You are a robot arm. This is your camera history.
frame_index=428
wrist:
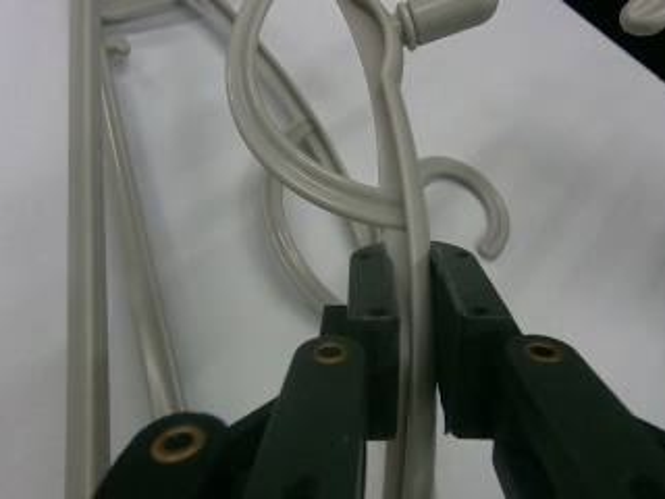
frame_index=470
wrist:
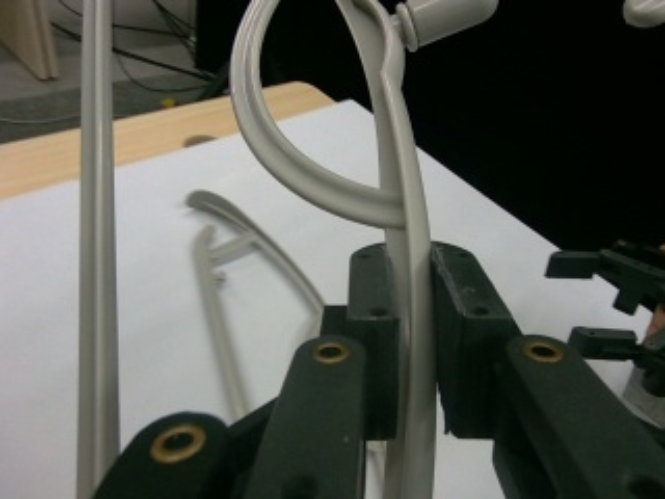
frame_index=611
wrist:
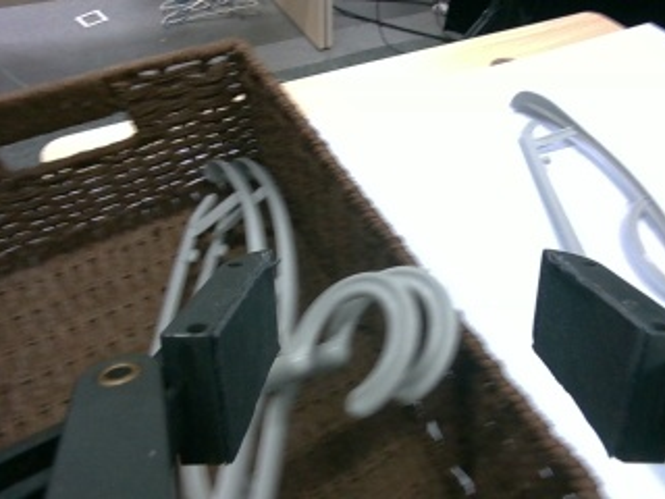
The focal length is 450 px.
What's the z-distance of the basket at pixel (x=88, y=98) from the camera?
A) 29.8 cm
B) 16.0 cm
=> A
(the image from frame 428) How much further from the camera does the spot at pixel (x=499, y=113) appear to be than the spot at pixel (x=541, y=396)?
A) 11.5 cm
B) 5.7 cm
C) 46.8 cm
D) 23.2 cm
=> D
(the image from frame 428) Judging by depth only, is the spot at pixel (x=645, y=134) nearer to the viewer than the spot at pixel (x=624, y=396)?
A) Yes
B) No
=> B
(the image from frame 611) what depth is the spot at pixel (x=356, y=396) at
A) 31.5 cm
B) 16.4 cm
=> B
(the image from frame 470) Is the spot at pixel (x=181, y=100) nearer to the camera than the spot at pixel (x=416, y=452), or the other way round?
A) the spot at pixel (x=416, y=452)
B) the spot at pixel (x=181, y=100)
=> A
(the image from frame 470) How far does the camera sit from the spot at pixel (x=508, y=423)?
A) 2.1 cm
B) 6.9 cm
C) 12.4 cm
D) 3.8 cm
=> B
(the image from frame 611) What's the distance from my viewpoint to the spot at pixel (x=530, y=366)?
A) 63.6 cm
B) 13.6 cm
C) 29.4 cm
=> C
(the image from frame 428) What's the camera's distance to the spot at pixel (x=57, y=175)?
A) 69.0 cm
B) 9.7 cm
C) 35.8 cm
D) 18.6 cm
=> D
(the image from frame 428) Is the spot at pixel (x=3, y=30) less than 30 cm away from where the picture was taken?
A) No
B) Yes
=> B
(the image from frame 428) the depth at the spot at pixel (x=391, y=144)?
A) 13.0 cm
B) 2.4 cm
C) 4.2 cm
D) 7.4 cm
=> A
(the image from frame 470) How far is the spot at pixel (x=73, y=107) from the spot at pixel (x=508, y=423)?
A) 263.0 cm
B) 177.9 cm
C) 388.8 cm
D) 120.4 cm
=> B
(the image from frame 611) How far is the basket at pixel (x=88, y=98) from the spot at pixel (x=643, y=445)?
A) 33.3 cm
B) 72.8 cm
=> A
